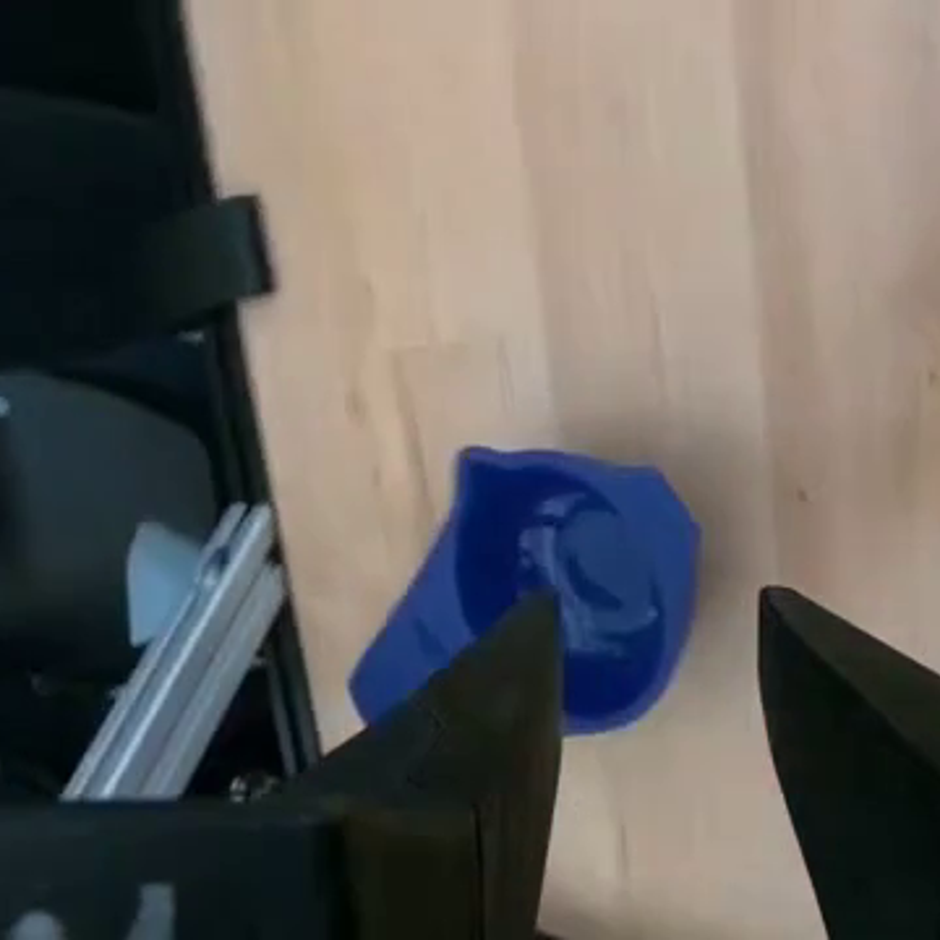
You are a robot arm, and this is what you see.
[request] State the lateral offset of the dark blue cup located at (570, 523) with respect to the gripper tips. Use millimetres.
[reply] left: 14 mm
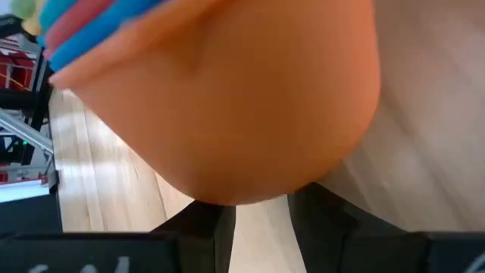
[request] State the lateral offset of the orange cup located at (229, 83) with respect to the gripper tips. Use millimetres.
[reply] left: 12 mm
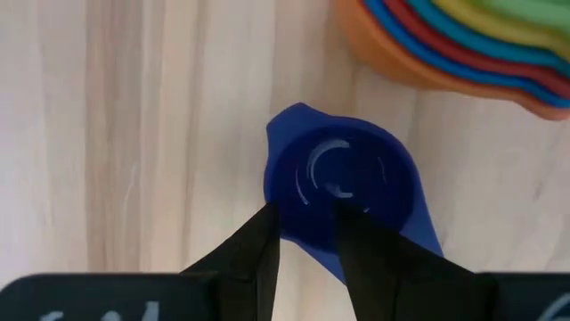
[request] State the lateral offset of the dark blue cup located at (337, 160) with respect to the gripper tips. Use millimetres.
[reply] right: 12 mm
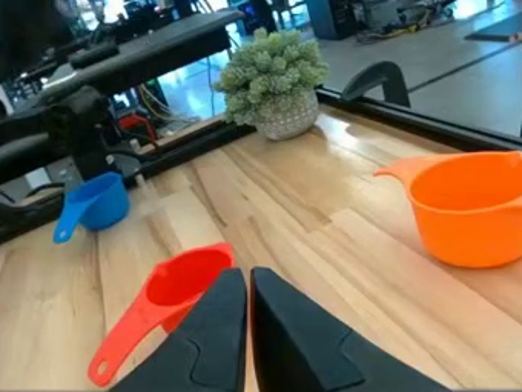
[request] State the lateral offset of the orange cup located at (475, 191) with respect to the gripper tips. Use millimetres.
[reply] right: 197 mm
